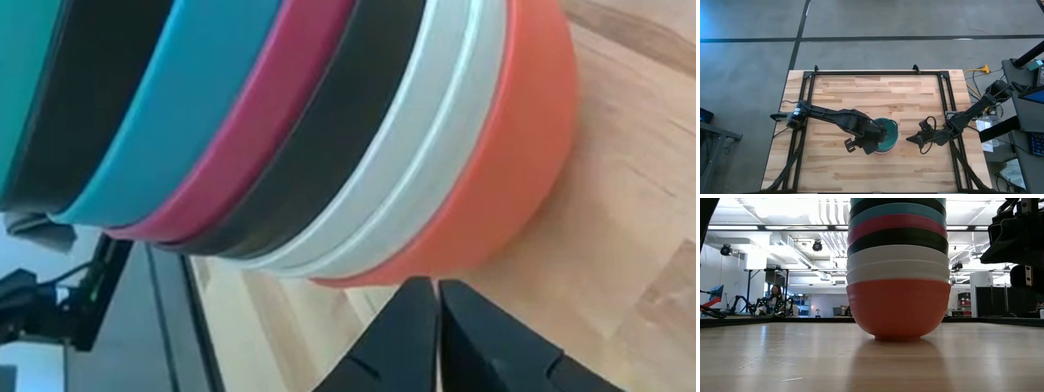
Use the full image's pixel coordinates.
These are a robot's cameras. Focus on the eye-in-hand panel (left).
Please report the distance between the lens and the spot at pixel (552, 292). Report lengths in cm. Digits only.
22.2
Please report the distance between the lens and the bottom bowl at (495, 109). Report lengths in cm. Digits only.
15.7
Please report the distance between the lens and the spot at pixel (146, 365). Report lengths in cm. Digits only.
310.1
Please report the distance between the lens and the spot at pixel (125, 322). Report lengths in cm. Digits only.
351.4
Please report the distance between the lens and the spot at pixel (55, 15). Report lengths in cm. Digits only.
12.3
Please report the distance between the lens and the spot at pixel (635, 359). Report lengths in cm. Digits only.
18.9
